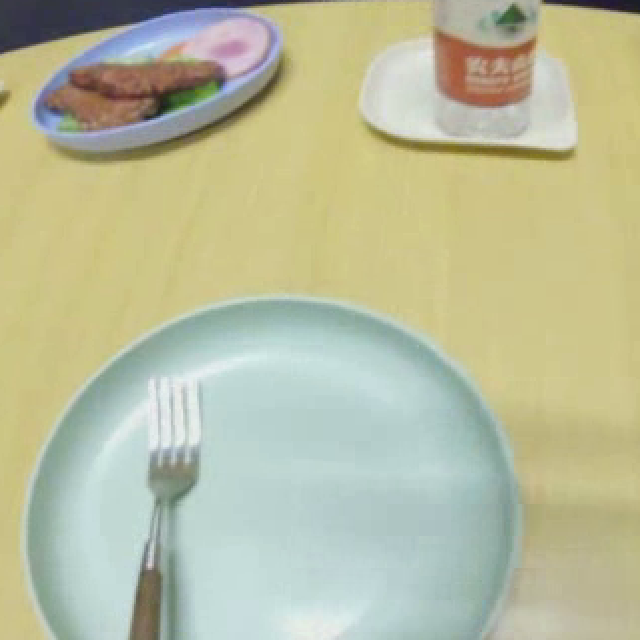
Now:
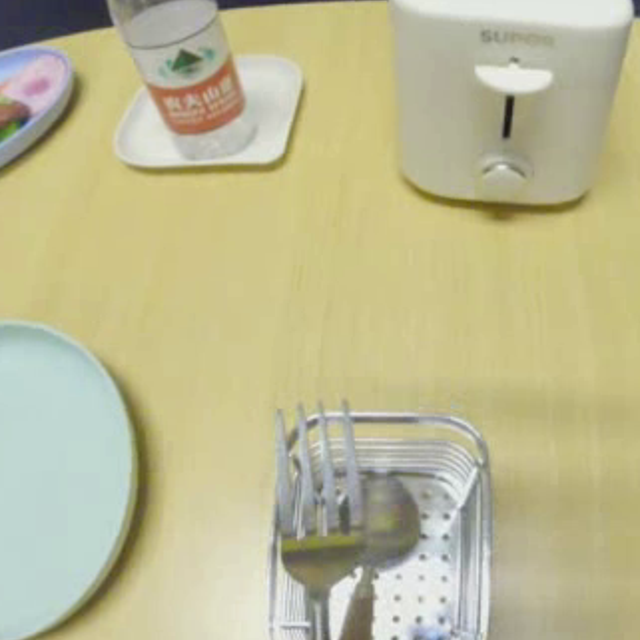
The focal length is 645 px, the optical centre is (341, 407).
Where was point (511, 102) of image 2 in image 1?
out of view
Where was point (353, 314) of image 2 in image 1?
out of view
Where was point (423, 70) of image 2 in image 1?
out of view
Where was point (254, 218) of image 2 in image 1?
[562, 207]
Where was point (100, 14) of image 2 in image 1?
out of view
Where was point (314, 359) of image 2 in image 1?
out of view
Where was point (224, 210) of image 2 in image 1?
[523, 195]
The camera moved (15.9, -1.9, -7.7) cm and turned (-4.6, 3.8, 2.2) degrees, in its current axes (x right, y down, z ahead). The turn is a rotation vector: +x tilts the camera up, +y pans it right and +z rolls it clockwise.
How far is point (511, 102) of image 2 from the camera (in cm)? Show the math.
In image 1: out of view, so can't triangulate
Depth by eye ~ 28.9 cm
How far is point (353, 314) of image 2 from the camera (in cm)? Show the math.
In image 1: out of view, so can't triangulate
Depth by eye ~ 37.5 cm
